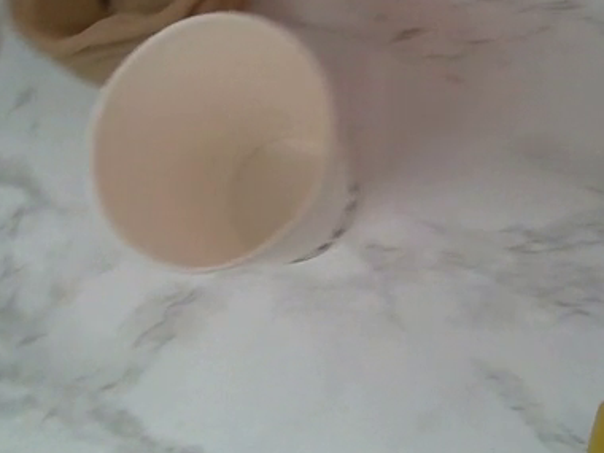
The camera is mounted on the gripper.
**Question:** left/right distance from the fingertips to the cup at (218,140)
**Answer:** 31 millimeters to the left.

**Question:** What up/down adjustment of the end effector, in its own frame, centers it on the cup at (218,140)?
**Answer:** 30 millimeters down.

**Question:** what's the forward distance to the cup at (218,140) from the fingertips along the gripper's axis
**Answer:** 202 millimeters.

